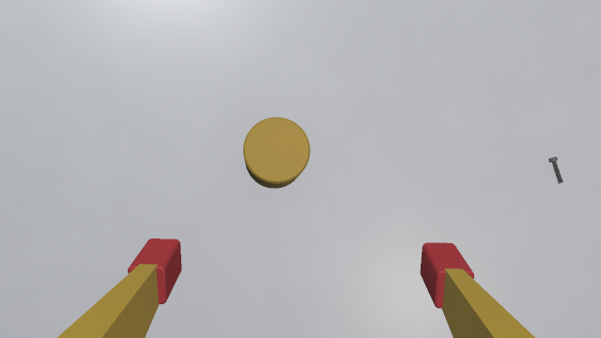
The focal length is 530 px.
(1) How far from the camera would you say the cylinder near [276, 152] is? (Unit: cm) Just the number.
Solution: 34.6
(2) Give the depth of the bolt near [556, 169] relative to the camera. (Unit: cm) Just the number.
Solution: 41.2
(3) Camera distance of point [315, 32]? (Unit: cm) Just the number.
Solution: 41.2
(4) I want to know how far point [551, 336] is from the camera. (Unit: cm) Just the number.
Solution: 40.4
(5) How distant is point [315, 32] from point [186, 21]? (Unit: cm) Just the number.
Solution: 9.9
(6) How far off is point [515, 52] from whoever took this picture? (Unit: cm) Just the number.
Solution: 42.4
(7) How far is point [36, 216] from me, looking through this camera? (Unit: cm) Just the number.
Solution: 38.3
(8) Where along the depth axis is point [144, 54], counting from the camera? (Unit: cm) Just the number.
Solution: 40.0
